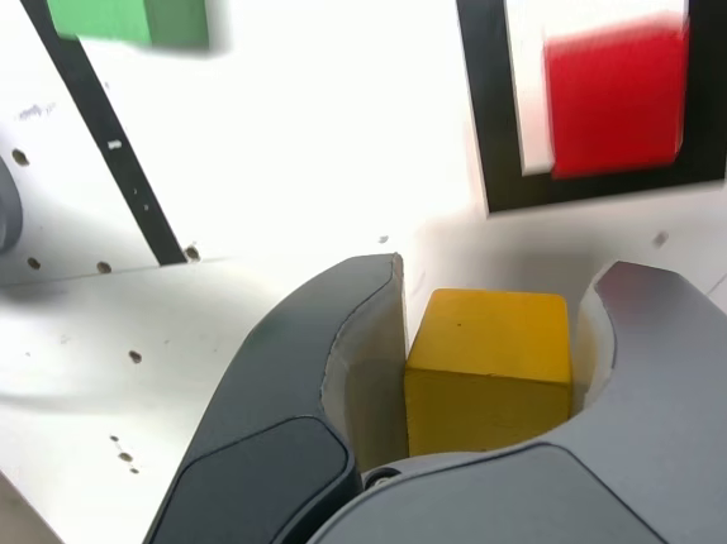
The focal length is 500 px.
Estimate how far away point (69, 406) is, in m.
0.376
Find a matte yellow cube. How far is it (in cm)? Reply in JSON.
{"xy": [488, 367], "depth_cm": 11.6}
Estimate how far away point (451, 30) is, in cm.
19.2
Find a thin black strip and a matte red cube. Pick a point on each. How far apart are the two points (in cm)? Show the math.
Thin black strip: pixel (69, 57), depth ≈ 23.0 cm
Matte red cube: pixel (617, 81), depth ≈ 15.6 cm
Offset across the image ≈ 22.9 cm
Depth offset = 23.0 - 15.6 = 7.4 cm
Distance = √(offset across the image² + depth offset²) = √(22.9² + 7.4²) = 24.1 cm
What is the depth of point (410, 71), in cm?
20.3
